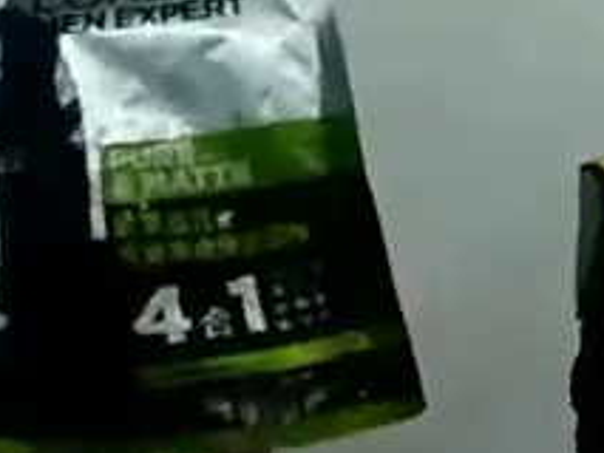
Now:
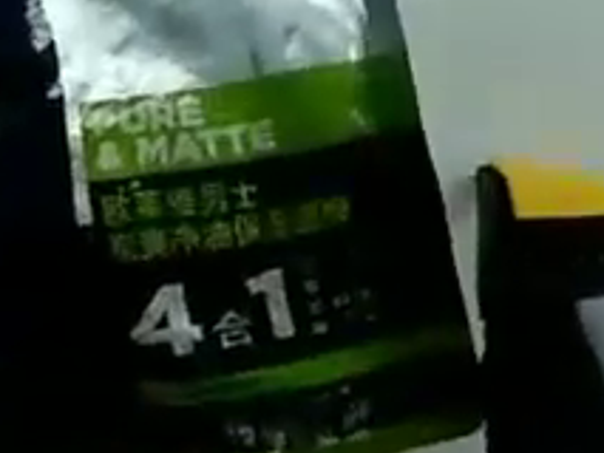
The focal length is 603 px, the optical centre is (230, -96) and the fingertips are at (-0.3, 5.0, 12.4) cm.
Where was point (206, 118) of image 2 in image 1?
[197, 158]
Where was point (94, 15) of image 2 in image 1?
[110, 77]
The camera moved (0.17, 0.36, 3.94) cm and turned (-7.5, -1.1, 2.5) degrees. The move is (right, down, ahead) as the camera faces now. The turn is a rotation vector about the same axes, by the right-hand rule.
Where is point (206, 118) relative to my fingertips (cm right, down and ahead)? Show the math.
In image 1: (197, 158)
Lens distortion: too large to triangulate
Depth by eye ≈ 12.3 cm
Right of the camera ≈ -0.5 cm
Down from the camera ≈ 4.6 cm
From the fingertips = (right, down, depth) − fingertips = (-0.5, 4.6, 12.3) − (-0.3, 5.0, 12.4) = (-0.2, -0.4, -0.1) cm
Would closing now pinch that exact spot? yes
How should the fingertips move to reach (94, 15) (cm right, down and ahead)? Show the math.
In image 1: (110, 77)
Lens distortion: small
Corrected for the turn = (110, 77) rotated by (7.5, 1.1, -2.5) degrees = (131, -2)
Parallax in x = 131 − 94 = 37 px
Pixels from centre = 131 − 230 = -99 px
Depth = (focal length × move right − pixels from centre × move ahead) ÷ parallax = (603 × 0.17 − (-99) × 3.94) ÷ 37 = (102.51 − (-390.06)) ÷ 37 = 492.57 ÷ 37 = 13.3 cm
Right of the camera = (x − centre x) × depth ÷ focal length = (94 − 230) × 13.3 ÷ 603 = -3.0 cm
Down from the camera = (y − centre y) × depth ÷ focal length = (15 − (-96)) × 13.3 ÷ 603 = 2.4 cm
From the fingertips = (right, down, depth) − fingertips = (-3.0, 2.4, 13.3) − (-0.3, 5.0, 12.4) = (-2.7, -2.6, 0.9) cm
Would closing now pinch that exact spot? no
